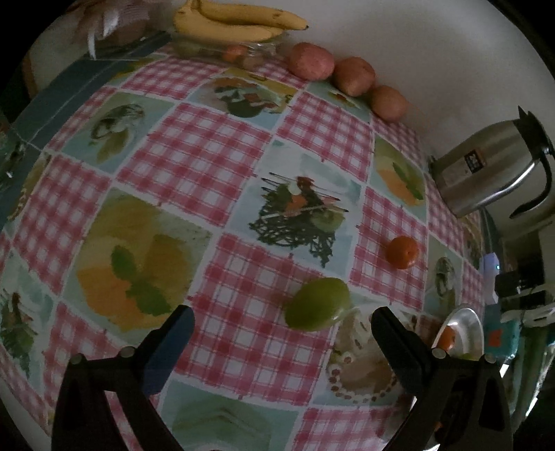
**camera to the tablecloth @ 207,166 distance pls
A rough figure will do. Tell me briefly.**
That's 18 centimetres.

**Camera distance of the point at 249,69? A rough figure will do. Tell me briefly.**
Around 24 centimetres.

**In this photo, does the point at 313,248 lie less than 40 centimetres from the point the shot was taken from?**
yes

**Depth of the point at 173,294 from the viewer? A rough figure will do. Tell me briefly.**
Roughly 15 centimetres.

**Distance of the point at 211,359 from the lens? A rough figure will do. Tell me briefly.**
The point at 211,359 sits about 14 centimetres away.

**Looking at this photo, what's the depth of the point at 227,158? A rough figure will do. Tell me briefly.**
Estimated at 19 centimetres.

